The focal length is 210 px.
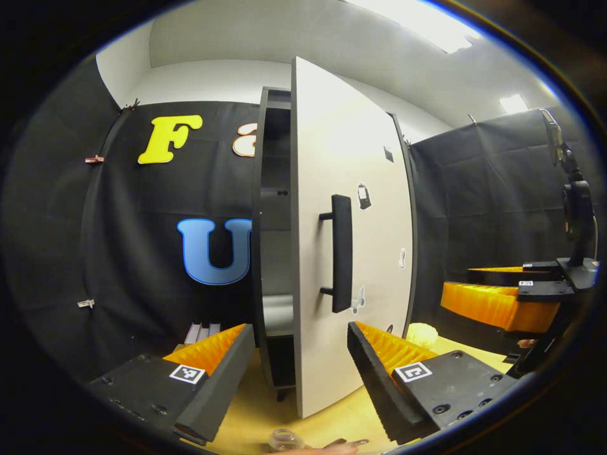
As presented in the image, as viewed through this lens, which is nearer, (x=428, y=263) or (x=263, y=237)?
(x=263, y=237)

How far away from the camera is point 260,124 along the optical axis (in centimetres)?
37.7

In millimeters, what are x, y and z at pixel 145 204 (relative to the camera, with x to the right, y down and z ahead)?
(-658, -113, 654)

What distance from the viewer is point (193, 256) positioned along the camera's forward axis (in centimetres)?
72.5

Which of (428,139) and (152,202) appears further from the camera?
(428,139)

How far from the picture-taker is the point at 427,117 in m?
1.737

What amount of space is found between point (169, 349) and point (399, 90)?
3.084 metres

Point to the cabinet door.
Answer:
(356, 253)

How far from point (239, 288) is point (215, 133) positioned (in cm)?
81.0

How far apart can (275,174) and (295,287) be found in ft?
1.922

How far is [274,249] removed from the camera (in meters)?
0.679

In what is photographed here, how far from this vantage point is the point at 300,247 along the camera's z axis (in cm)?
19.1

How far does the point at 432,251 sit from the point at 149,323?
1645 mm

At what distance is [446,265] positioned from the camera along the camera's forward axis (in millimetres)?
1015

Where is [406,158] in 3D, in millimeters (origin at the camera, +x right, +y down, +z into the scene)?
(271, -207, 456)

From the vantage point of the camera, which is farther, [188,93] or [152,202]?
[188,93]

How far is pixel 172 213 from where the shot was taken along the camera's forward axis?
0.705 meters

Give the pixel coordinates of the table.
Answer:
[268,404]

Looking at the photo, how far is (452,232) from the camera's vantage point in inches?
40.18
